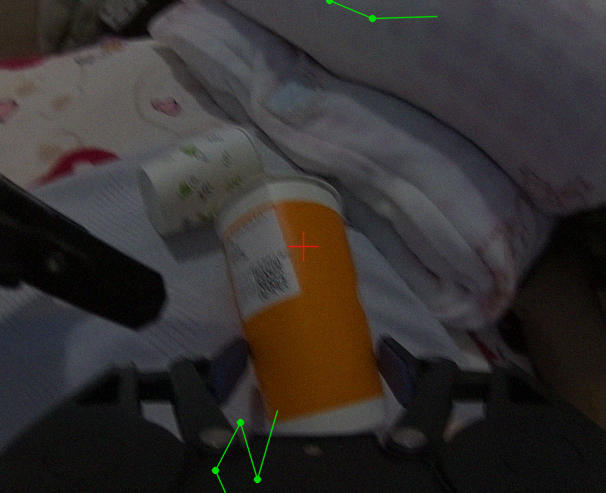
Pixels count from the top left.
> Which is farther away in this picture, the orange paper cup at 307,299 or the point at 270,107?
the point at 270,107
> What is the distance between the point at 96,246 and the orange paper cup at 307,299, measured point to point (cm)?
8.7 centimeters
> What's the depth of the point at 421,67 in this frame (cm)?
20.3 centimeters
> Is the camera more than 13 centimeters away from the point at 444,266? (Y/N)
Y
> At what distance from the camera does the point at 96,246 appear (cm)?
6.3 centimeters
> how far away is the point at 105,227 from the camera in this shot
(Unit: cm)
20.7 centimeters
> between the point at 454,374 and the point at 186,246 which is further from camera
the point at 186,246
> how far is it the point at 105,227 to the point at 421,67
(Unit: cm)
26.0 centimeters
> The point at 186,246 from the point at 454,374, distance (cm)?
19.6 centimeters
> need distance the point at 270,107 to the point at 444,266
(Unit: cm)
22.4 centimeters
